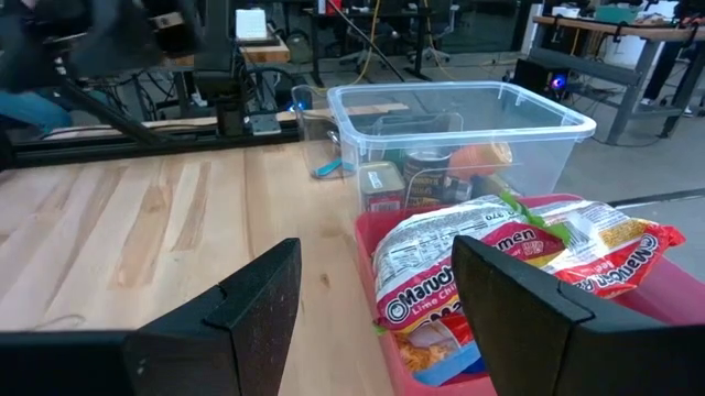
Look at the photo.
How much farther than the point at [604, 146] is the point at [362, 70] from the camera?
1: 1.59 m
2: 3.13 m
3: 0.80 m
1: 1.59 m
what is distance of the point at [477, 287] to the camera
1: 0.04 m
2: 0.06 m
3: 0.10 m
3: 0.10 m
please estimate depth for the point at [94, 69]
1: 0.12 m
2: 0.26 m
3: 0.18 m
2: 0.26 m
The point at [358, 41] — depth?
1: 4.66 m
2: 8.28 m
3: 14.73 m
1: 4.66 m
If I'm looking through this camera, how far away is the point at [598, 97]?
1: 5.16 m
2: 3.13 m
2: 3.13 m
